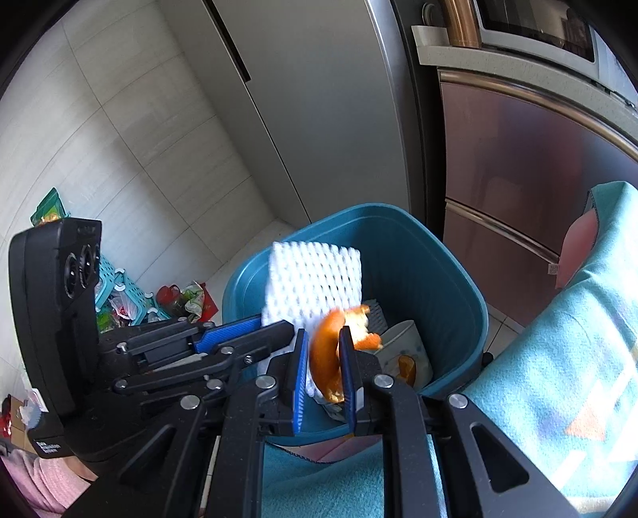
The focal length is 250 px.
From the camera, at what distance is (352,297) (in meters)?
0.17

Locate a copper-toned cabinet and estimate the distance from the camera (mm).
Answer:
[518, 167], 312 mm

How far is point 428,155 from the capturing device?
0.46 metres

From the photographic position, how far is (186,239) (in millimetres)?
1126

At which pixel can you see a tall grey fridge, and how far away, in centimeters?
[319, 100], 45.3 centimeters

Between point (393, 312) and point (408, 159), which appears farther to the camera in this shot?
point (408, 159)

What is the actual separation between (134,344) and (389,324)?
30.1 cm

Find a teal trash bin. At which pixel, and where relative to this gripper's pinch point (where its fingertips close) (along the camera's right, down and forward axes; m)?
(447, 255), offset (0.101, -0.053, 0.050)

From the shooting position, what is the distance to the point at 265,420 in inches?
2.57

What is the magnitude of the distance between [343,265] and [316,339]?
71 millimetres

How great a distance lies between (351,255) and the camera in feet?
0.59

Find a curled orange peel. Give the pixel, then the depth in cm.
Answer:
[325, 351], 11.4 cm

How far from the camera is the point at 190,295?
3.851 ft

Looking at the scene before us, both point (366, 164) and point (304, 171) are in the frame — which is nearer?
point (366, 164)

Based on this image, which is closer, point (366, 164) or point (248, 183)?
point (366, 164)

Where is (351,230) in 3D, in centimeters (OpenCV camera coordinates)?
(3.4, -5.0, 26.0)

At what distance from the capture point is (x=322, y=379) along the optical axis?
4.25 inches

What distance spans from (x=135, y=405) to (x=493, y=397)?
155mm

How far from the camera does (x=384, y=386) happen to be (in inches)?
2.94

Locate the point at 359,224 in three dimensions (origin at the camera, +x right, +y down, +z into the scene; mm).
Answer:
(42, -55, 255)

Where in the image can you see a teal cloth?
(558, 359)

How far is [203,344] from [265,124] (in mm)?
783

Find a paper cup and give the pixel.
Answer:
[407, 347]
